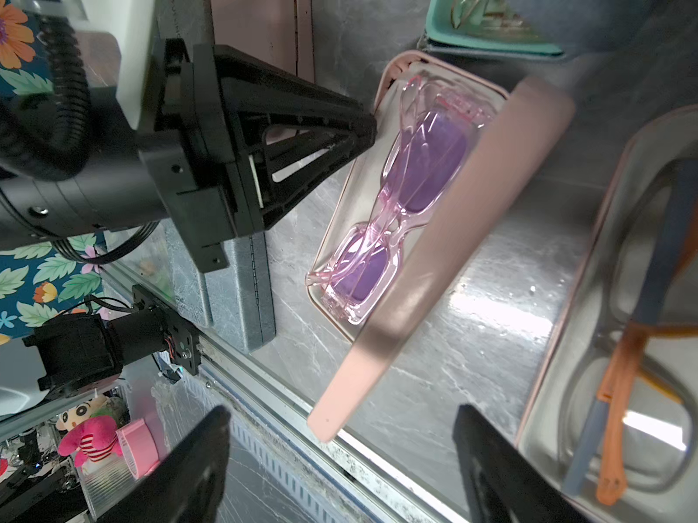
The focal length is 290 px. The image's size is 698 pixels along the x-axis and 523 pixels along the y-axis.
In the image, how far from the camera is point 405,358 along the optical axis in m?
0.203

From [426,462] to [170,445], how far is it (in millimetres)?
592

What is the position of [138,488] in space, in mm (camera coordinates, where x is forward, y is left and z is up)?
(66, 49, -49)

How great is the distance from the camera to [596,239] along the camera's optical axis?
0.436 feet

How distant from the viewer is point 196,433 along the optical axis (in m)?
0.085

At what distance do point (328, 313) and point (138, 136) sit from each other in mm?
154

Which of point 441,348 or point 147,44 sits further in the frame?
point 441,348

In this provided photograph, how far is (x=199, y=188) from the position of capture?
10.6 cm

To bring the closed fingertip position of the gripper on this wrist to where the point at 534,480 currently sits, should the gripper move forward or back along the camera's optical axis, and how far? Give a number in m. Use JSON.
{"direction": "back", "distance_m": 0.027}

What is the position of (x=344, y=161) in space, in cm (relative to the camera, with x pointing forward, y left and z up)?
(16.1, 0.3, 5.2)

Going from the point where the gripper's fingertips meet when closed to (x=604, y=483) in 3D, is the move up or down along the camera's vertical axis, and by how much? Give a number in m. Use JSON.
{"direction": "down", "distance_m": 0.044}

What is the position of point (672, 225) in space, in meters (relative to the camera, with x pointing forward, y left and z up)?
(0.107, -0.109, 0.011)

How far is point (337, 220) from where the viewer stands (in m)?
0.201

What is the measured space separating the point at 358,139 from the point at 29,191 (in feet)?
0.469

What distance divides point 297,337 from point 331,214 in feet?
0.385

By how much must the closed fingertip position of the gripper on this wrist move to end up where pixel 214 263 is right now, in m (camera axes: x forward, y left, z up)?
(0.034, 0.056, 0.048)

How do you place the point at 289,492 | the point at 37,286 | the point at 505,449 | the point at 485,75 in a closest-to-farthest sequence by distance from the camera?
the point at 505,449, the point at 485,75, the point at 289,492, the point at 37,286

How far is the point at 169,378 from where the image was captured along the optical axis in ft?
1.608

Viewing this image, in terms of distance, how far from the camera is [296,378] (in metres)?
0.282

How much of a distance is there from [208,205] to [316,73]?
13.0cm

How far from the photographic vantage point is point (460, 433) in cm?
9.3

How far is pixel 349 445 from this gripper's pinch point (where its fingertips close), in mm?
188

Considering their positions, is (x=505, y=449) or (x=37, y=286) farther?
(x=37, y=286)

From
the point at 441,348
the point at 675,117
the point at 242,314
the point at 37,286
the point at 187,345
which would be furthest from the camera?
the point at 37,286

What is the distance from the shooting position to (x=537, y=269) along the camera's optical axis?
14.8 centimetres

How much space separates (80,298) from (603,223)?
0.837m

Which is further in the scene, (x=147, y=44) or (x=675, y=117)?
(x=675, y=117)
